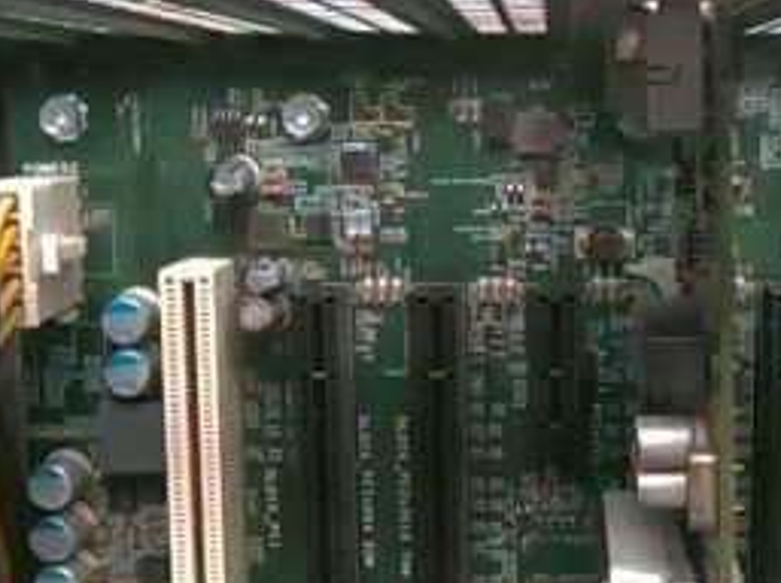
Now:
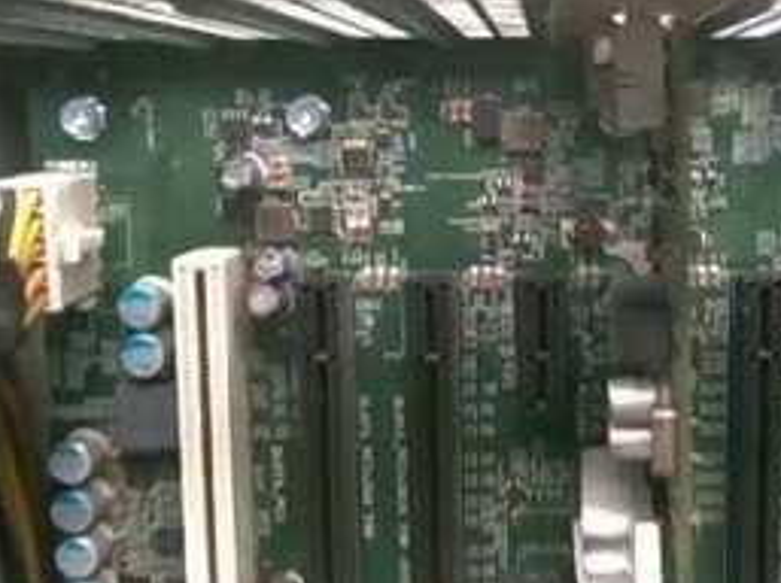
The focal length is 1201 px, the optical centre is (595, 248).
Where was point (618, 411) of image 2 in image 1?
[647, 452]
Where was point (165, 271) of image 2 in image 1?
[152, 283]
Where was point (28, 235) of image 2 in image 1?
[2, 243]
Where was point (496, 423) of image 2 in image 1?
[506, 445]
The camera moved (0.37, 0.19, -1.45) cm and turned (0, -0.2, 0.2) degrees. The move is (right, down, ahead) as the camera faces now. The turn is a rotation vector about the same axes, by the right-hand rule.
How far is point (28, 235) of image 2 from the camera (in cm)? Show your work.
Same point in image 1: (2, 243)
Lens distortion: small
With the camera's turn undone = (2, 243) rotated by (0, 0.2, -0.2) degrees = (7, 245)
Parallax in x = 7 - 28 = -21 px
Pixels from centre = 7 - 595 = -588 px
Depth = (focal length * move right - pixels from centre * move ahead) / parallax = (1201 * 0.37 - (-588) * (-1.45)) / (-21) = (444.37 - 852.6) / (-21) = -408.23 / (-21) = 19.4 cm
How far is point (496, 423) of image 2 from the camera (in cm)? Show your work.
Same point in image 1: (506, 445)
Lens distortion: small
With the camera's turn undone = (506, 445) rotated by (0, 0.2, -0.2) degrees = (511, 445)
Parallax in y = 445 - 423 = 22 px
Pixels from centre = 445 - 248 = 197 px
Depth = (focal length * move down - pixels from centre * move ahead) / parallax = (1201 * 0.19 - 197 * (-1.45)) / 22 = (228.19 - (-285.65)) / 22 = 513.84 / 22 = 23.4 cm
